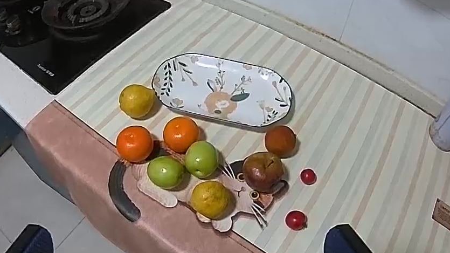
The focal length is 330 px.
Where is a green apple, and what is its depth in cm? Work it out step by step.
Position in the image: (201, 158)
Edges: (191, 173), (212, 145)
Span in pixels = sqrt((212 - 191)**2 + (173 - 145)**2) = 35 px
True span ~ 5.6 cm
Distance = focal length * true span / span in pixels = 330 * 5.6 / 35 = 52.8 cm
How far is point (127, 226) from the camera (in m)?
0.550
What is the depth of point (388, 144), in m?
0.579
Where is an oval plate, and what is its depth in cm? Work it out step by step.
Position in the image: (195, 83)
Edges: (154, 75), (292, 104)
Span in pixels = sqrt((292 - 154)**2 + (104 - 75)**2) = 141 px
True span ~ 28.1 cm
Distance = focal length * true span / span in pixels = 330 * 28.1 / 141 = 65.8 cm
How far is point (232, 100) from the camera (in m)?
0.645
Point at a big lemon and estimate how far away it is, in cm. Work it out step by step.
Position in the image: (135, 100)
Edges: (120, 93), (151, 107)
Span in pixels = sqrt((151 - 120)**2 + (107 - 93)**2) = 34 px
True span ~ 6.4 cm
Distance = focal length * true span / span in pixels = 330 * 6.4 / 34 = 62.1 cm
